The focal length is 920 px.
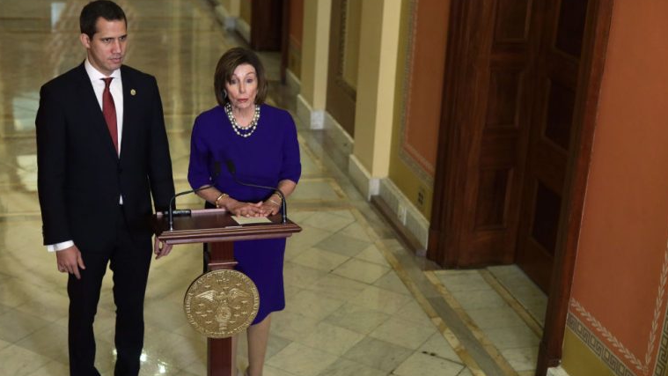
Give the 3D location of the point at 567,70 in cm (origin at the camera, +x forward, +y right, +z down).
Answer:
(553, 141, -71)

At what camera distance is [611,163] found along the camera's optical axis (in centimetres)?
417

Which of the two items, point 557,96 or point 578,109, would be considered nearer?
point 578,109

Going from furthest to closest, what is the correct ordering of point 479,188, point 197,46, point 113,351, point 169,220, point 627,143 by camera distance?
point 197,46 > point 479,188 > point 113,351 > point 627,143 > point 169,220

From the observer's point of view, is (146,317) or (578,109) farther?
(146,317)

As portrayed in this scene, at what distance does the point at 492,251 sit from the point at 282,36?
18.4 ft

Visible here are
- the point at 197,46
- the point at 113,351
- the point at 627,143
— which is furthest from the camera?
the point at 197,46

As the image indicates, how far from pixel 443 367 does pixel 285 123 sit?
5.84 feet

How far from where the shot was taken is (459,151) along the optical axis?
5.93 meters

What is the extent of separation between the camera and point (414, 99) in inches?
266

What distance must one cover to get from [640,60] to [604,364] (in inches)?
56.1

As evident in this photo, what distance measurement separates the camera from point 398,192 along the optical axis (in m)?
7.07

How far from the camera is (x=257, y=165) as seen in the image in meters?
3.90

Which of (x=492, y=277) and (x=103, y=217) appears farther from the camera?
(x=492, y=277)

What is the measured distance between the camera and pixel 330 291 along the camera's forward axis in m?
5.80

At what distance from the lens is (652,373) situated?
3.93 meters

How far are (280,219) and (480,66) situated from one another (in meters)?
2.65

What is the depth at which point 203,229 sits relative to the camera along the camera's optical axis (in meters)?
3.38

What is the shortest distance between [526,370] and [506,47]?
2.04 meters

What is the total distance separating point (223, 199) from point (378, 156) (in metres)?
3.60

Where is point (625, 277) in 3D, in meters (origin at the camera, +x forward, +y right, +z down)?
(4.12, 1.31, 0.40)

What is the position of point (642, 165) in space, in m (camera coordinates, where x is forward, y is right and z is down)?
(3.96, 1.33, -0.10)

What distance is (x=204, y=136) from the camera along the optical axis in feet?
12.7
